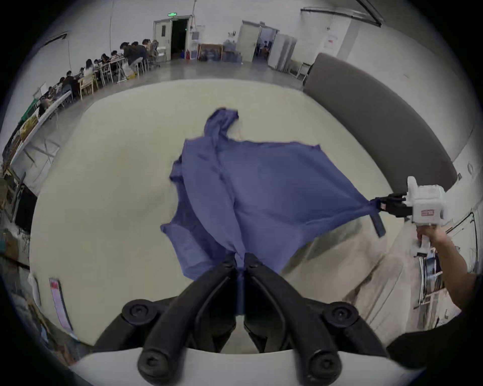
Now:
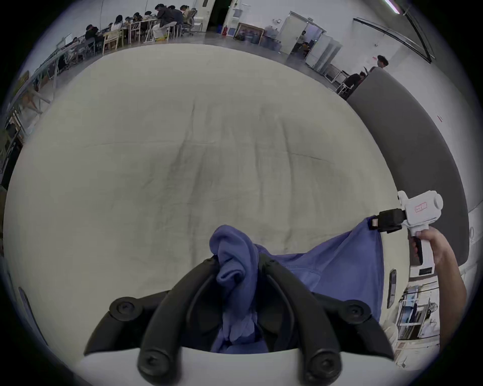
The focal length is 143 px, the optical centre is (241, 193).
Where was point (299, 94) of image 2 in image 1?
[253, 100]
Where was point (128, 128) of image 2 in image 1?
[153, 142]
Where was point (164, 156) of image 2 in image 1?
[179, 150]
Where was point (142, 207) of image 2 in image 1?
[173, 171]
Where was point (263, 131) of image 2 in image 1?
[227, 129]
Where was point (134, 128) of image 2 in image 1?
[157, 141]
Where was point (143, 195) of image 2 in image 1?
[172, 167]
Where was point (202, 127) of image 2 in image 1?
[194, 134]
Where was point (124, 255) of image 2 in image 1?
[166, 193]
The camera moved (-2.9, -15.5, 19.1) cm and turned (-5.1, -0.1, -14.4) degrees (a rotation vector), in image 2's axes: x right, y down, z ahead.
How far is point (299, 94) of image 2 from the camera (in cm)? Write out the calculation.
Same point in image 1: (253, 100)
Lens distortion: too large to triangulate
Depth by eye ≈ 45.2 cm
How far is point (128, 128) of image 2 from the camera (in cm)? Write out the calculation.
Same point in image 1: (153, 142)
Lens distortion: too large to triangulate
Depth by eye ≈ 19.4 cm
